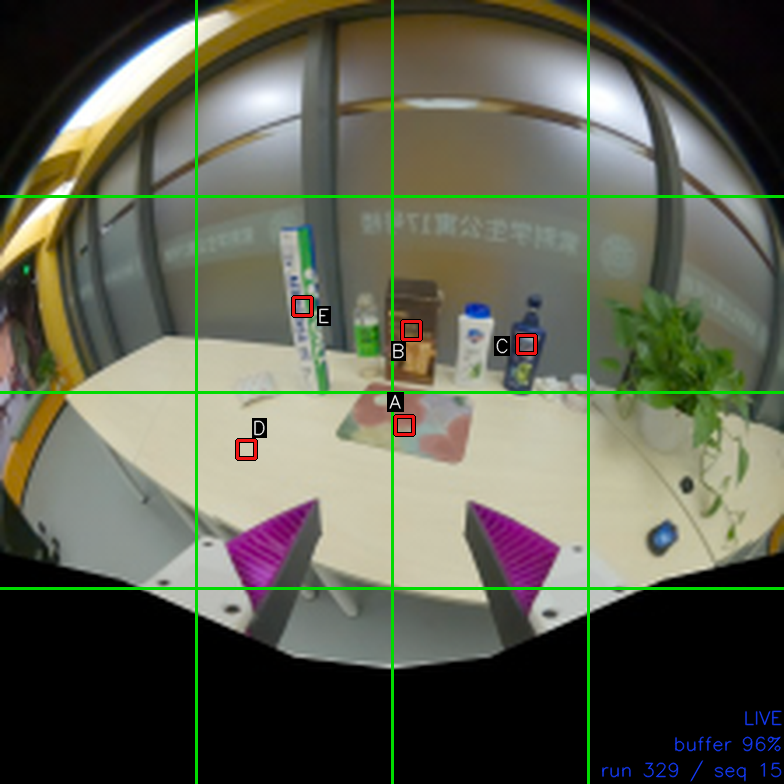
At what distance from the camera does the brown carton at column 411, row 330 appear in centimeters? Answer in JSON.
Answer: {"value_cm": 67.1}
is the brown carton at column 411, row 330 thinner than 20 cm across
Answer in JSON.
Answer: {"value": true}
